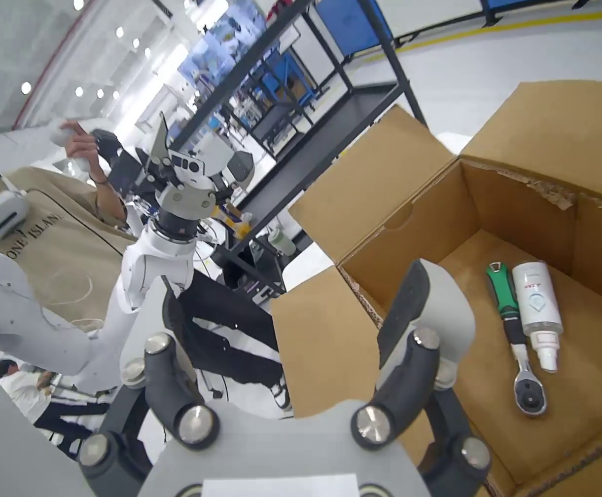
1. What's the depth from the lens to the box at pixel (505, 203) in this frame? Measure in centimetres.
Depth: 30.7 cm.
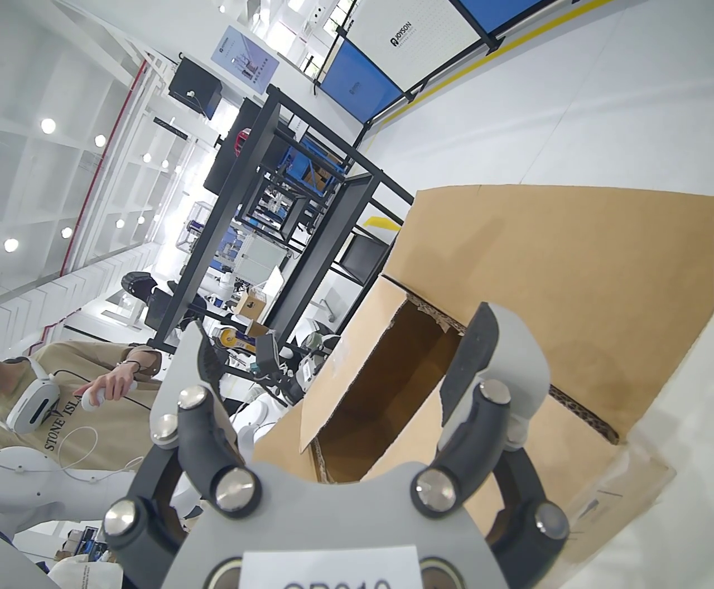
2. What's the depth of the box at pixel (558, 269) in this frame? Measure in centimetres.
Depth: 16.8 cm.
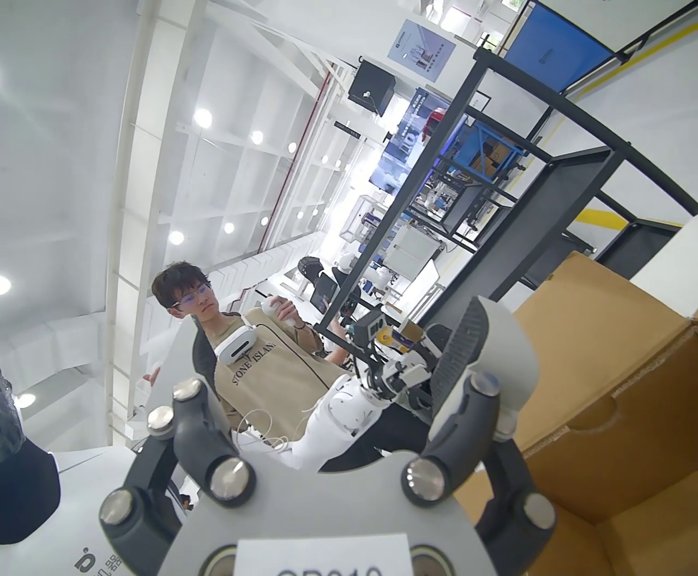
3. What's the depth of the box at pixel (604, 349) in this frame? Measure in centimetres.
Depth: 22.3 cm.
